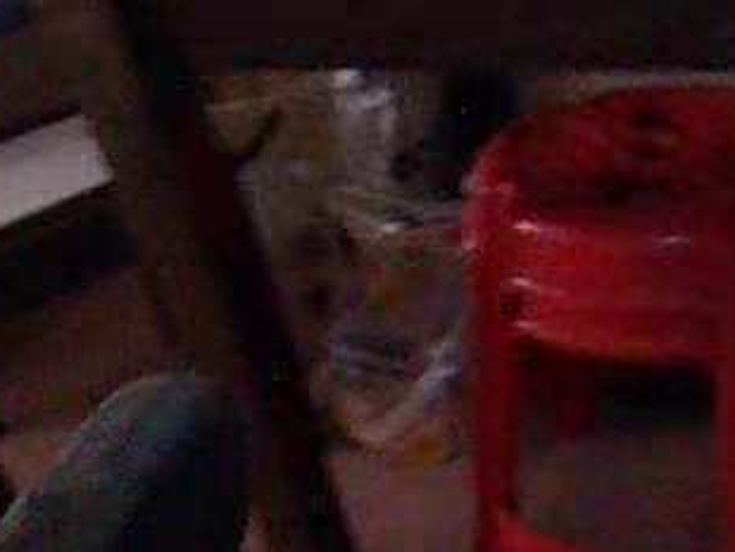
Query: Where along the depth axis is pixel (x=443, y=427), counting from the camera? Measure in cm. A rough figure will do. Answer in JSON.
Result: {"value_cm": 120}
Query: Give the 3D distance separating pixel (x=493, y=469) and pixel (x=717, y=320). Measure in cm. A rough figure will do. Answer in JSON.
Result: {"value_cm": 28}
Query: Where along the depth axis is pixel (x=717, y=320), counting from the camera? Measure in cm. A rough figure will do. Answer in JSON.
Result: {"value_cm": 70}
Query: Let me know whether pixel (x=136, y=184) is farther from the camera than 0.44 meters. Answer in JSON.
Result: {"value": true}
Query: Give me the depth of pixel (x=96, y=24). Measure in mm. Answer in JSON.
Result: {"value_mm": 680}
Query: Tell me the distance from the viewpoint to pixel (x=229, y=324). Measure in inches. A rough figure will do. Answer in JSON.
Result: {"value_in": 33}
